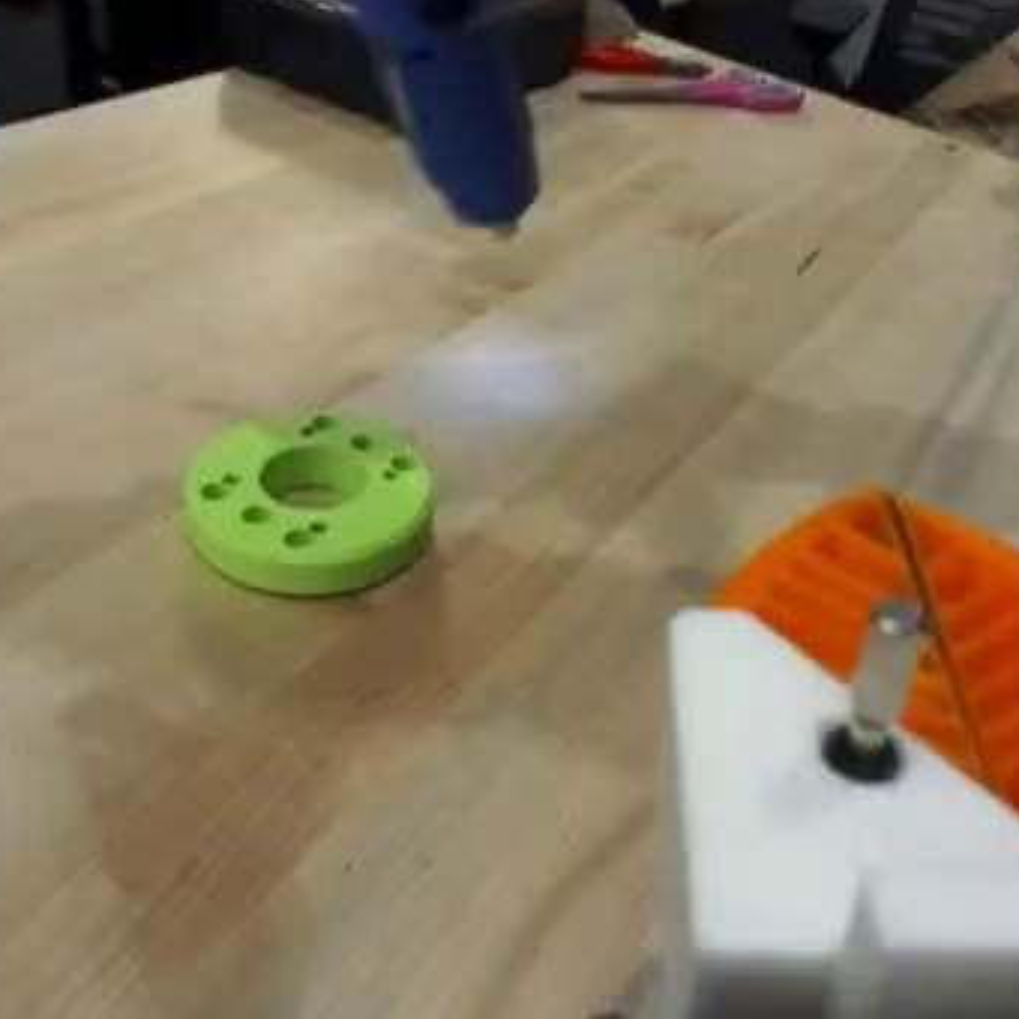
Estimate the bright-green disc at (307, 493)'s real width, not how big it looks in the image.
8.5 centimetres

